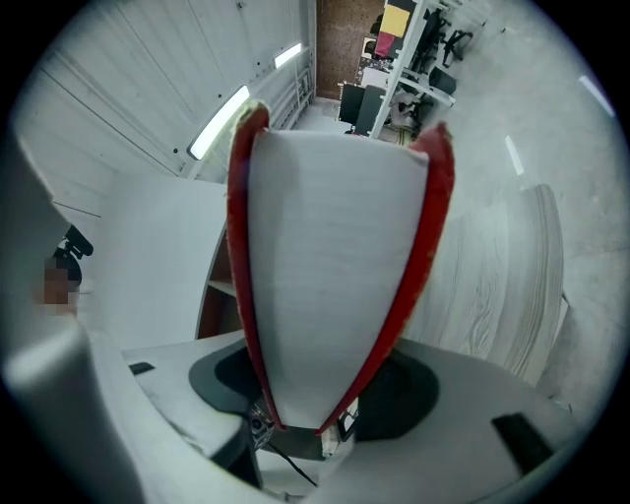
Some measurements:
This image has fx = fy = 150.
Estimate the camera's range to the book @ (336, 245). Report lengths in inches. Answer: 2.0
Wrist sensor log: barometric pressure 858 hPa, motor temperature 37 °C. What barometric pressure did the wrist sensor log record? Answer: 858 hPa
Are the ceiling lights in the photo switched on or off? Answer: Switched on
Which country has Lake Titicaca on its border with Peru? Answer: Bolivia shares Lake Titicaca with Peru.
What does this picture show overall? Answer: A fisheye view of a bright white room shows a thick, red-edged object with a pale middle, like a book seen from its page side, with cluttered shelving in the background.
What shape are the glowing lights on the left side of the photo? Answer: Long, narrow rectangles
